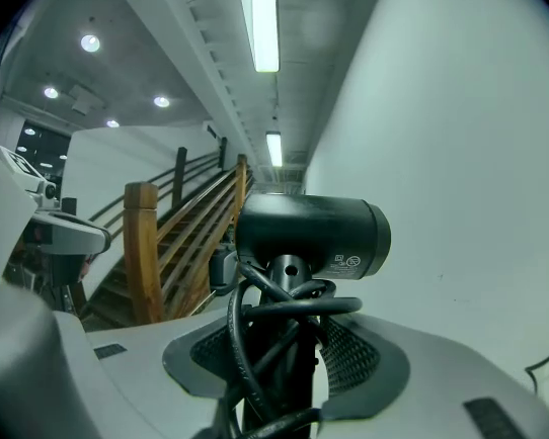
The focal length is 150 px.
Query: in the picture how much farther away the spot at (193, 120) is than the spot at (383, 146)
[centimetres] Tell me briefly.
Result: Just about 295.6 centimetres.
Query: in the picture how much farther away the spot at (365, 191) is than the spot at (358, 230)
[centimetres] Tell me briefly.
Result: Just about 54.4 centimetres.
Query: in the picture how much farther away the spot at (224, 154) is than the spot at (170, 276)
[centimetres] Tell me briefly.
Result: Just about 353.5 centimetres.
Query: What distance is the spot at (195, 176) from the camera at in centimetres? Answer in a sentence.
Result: The depth is 333.4 centimetres.
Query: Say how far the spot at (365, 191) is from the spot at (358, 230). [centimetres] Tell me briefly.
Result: Around 67.0 centimetres, point to point.
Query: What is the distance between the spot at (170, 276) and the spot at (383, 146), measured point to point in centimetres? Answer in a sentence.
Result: It's about 155.7 centimetres.
